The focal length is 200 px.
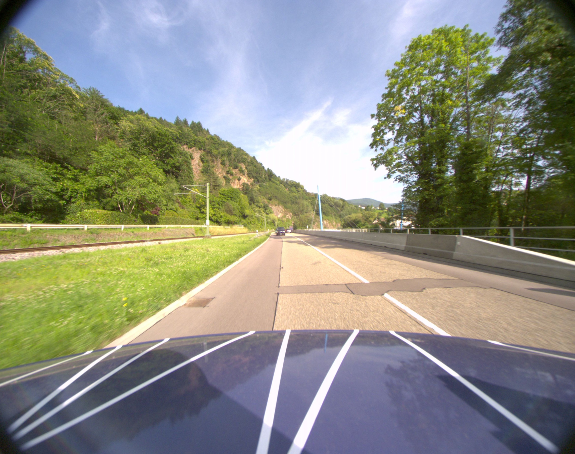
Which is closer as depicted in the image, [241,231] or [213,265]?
[213,265]

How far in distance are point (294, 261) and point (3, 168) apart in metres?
29.7

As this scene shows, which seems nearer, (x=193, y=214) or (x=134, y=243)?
(x=134, y=243)

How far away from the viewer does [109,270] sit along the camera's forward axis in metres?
6.27

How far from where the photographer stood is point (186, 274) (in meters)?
6.68

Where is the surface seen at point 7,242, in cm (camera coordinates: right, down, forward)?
(-1837, 88, 1321)

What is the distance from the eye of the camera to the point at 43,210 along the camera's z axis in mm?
22734

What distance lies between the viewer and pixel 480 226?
1146cm

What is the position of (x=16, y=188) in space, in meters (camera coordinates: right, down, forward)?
(-28.94, -4.32, 21.45)

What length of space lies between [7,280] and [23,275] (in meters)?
0.57

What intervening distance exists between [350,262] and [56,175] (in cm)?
3441

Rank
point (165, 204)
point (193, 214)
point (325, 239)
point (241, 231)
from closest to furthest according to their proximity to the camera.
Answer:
point (325, 239) → point (165, 204) → point (193, 214) → point (241, 231)

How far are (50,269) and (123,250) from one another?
726 centimetres

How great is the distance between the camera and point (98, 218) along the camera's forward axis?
77.6 ft

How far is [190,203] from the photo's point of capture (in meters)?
57.4

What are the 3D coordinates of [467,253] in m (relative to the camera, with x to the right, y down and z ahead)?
(6.19, 0.82, 7.00)

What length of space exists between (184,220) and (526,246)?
4563cm

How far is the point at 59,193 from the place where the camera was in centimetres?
2346

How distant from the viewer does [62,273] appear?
6.56 m

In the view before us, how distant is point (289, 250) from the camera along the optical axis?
14.8 m

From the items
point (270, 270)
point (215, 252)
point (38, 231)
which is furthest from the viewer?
point (38, 231)

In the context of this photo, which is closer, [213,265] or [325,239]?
[213,265]

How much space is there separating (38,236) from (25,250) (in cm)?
189
